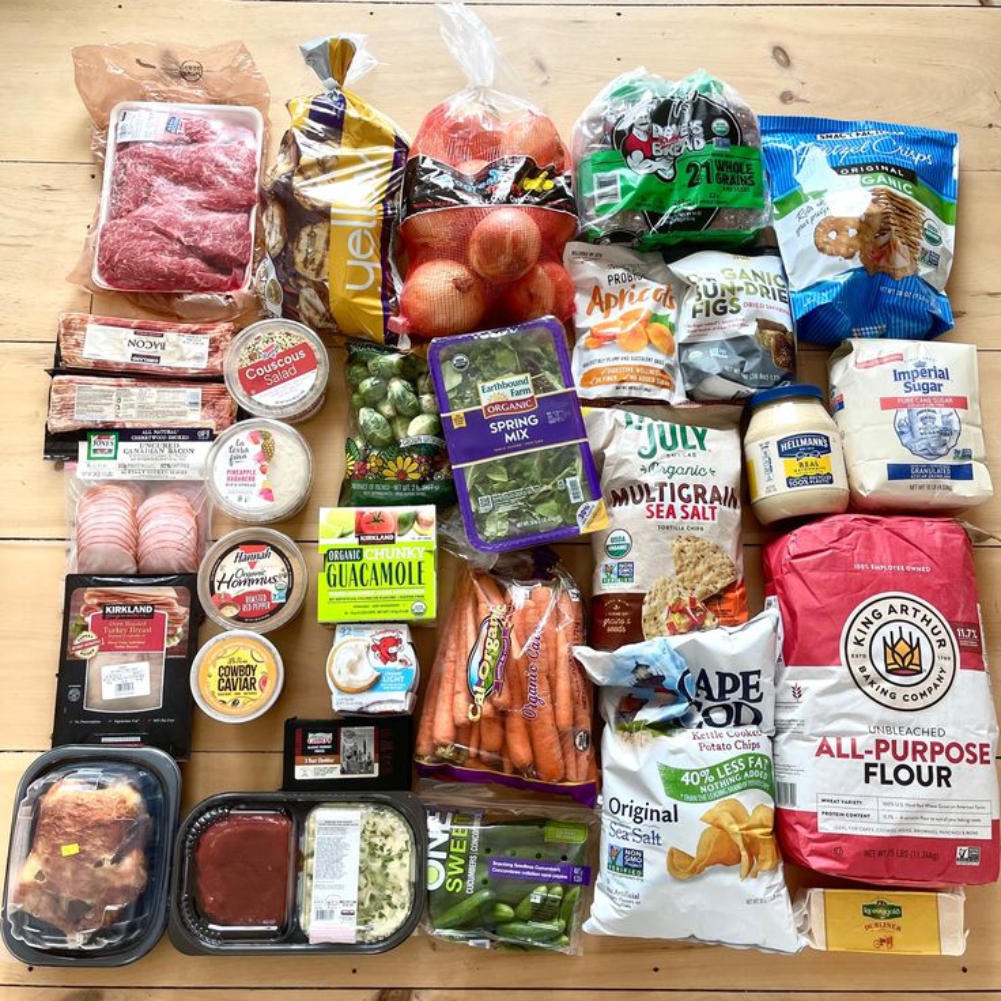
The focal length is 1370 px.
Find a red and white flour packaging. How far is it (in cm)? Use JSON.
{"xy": [884, 702], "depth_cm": 162.6}
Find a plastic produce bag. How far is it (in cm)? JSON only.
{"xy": [335, 201], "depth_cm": 174.1}
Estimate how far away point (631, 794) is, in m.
1.630
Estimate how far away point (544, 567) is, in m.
1.730
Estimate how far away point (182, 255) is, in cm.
180.1
